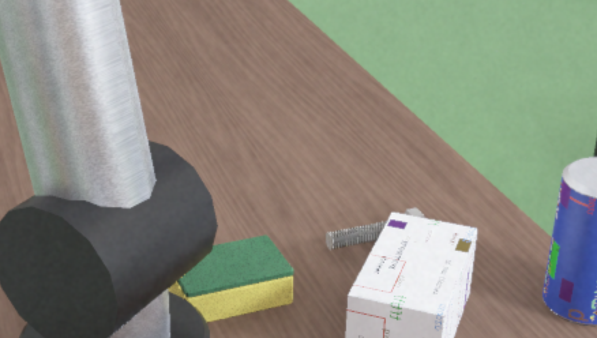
distance camera the sponge at (237, 280)
(in centimetres) No need to be exact.
Answer: About 84 centimetres from the camera.
I want the one farther from the camera, the spot at pixel (179, 292) or the spot at pixel (70, 224).
Answer: The spot at pixel (179, 292).
the depth at the box at (409, 299) (centimetres)? No need to be exact.
Answer: Around 77 centimetres.
